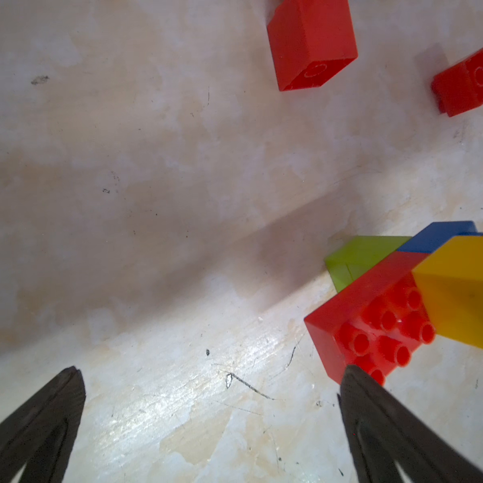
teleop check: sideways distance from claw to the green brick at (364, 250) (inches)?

Right: 4 in.

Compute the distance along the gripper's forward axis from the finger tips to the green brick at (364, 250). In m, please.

0.08 m.

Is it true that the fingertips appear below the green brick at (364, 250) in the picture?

Yes.

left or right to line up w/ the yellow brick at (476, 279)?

Right.

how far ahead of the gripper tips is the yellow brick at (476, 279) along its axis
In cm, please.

2 cm.

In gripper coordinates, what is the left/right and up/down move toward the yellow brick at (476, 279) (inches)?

Right: 4 in, up: 1 in.

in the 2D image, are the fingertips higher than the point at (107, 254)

No.

